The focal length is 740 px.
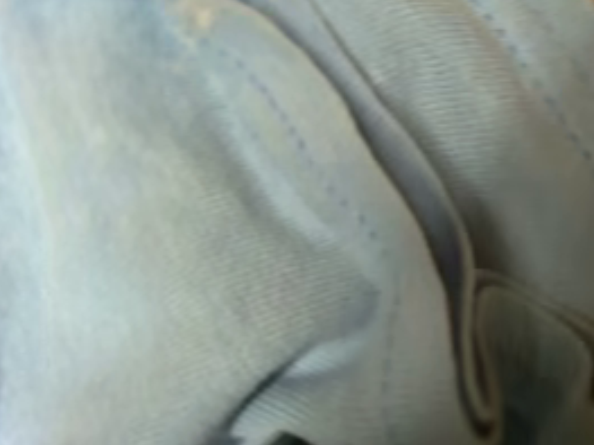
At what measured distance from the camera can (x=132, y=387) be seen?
0.111m

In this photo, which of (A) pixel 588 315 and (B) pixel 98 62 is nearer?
(A) pixel 588 315

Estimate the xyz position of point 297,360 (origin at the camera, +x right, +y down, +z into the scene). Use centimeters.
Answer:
(0.0, 1.9, 10.3)

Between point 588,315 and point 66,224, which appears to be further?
point 66,224

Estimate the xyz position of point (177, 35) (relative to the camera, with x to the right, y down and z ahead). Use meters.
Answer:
(-0.017, -0.028, 0.112)

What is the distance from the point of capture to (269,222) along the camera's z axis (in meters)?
0.106

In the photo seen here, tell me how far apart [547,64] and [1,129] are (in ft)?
0.279

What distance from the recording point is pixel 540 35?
9.8 centimetres

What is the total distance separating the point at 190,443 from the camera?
4.19 inches

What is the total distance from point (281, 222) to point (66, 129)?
0.120ft

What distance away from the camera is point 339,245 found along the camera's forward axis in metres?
0.102

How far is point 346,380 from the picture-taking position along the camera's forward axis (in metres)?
0.100

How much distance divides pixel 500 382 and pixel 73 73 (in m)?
0.077

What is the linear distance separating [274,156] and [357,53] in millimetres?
19

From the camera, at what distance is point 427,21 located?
10.1 centimetres

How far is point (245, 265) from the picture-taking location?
10.5 cm

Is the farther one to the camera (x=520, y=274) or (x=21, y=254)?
(x=21, y=254)

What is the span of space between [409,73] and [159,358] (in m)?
0.054

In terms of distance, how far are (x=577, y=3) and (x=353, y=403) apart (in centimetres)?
6.4

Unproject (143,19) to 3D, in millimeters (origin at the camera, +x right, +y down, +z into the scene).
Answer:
(-22, -30, 115)

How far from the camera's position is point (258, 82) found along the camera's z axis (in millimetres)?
107
